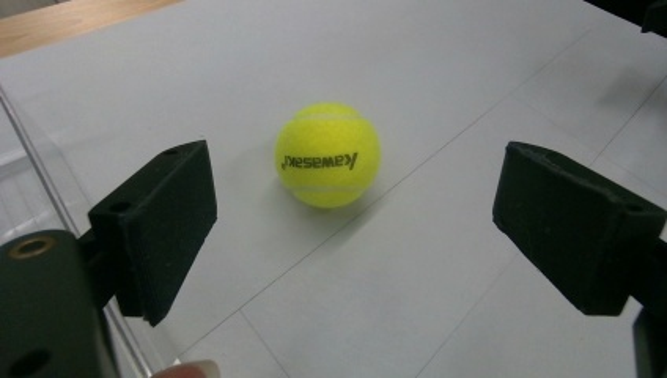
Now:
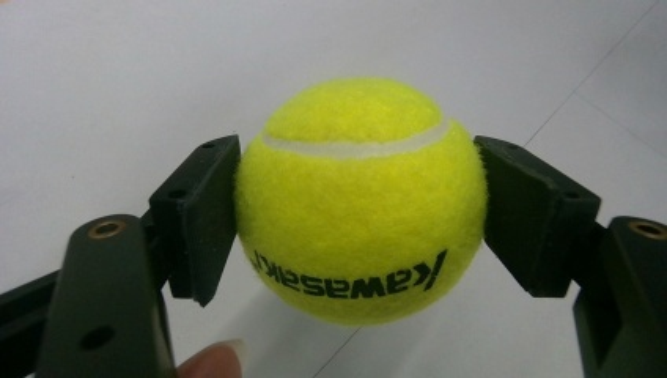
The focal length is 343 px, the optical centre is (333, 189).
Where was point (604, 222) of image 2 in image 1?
hidden
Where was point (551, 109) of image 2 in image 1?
[492, 104]
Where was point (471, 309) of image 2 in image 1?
[423, 221]
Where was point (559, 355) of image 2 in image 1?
[486, 253]
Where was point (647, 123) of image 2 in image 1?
[564, 116]
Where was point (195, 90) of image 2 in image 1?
[235, 80]
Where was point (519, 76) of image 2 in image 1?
[469, 82]
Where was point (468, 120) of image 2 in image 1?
[428, 107]
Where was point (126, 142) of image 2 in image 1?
[187, 109]
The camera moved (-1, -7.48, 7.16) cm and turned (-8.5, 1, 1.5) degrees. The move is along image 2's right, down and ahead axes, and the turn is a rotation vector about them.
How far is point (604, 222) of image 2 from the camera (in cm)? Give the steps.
Same point in image 1: hidden, so can't triangulate
Depth by eye ≈ 20.0 cm
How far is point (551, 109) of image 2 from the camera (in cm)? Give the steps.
Same point in image 1: (492, 104)
Lens distortion: small
Corrected for the turn = (492, 104) rotated by (8.5, -1, -1.5) degrees = (490, 44)
Disparity in y = 44 - 109 = -65 px
Pixels from centre = 44 - 189 = -145 px
Depth = (focal length · move down - pixels from centre · move ahead) / disparity = (343 · (-7.48) - (-145) · 7.16) / (-65) = (-2565.64 - (-1038.2)) / (-65) = -1527.44 / (-65) = 23.5 cm
